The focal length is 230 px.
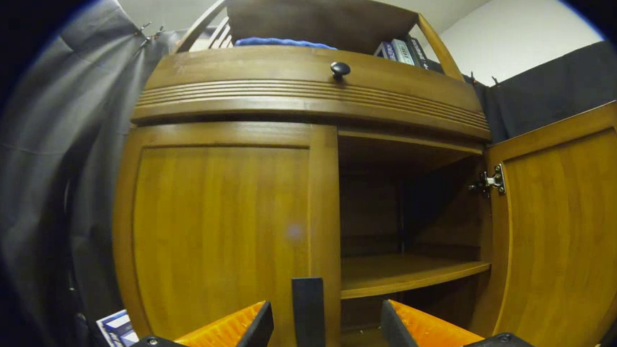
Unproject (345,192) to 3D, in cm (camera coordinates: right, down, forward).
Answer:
(9.9, 5.9, 61.0)

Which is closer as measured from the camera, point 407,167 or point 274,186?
point 274,186

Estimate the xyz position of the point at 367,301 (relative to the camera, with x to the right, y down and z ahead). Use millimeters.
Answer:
(170, 423, 551)

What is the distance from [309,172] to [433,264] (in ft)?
0.948

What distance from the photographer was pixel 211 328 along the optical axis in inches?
3.49

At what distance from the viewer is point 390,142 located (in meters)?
0.290

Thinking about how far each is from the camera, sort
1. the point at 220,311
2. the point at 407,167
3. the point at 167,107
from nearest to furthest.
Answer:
the point at 220,311
the point at 167,107
the point at 407,167

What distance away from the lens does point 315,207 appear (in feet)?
0.756

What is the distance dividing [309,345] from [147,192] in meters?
0.254

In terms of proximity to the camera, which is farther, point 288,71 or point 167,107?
point 288,71

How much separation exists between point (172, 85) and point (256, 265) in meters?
0.276

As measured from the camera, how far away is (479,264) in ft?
0.843

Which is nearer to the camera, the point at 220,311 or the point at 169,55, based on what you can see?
the point at 220,311

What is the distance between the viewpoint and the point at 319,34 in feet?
1.961

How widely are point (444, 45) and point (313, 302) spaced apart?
2.102 ft

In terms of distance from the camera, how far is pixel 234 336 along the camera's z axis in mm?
85

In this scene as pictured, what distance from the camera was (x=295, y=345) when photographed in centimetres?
18.2

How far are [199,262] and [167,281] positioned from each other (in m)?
0.050

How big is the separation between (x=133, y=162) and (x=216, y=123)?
0.382 feet

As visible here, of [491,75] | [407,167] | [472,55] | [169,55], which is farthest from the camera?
[472,55]

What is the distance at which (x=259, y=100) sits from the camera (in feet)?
0.821

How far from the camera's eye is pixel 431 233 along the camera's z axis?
453mm

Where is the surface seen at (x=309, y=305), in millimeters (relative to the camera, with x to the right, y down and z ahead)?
(-1, 137, 178)
